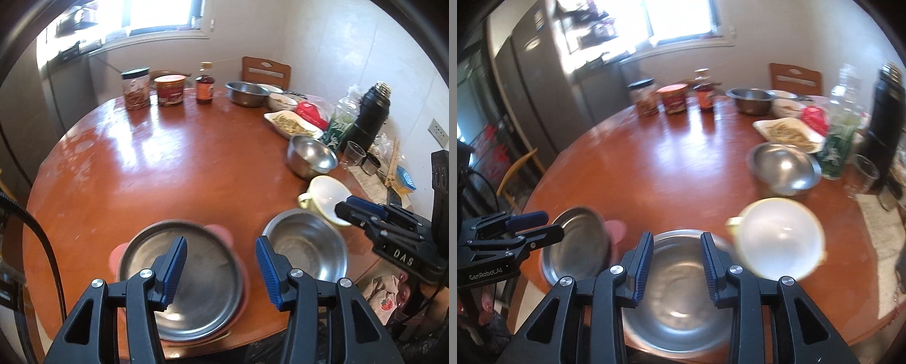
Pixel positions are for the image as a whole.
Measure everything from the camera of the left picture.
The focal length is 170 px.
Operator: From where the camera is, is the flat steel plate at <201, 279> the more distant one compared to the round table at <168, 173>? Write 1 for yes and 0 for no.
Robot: 0
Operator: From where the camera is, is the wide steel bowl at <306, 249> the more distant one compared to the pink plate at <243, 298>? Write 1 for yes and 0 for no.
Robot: 1
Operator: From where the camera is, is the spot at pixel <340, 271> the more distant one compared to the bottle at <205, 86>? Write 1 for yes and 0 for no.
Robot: 0
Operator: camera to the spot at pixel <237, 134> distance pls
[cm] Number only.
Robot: 42.5
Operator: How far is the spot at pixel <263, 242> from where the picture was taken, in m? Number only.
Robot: 0.109
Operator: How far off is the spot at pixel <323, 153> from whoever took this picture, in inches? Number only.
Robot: 13.4
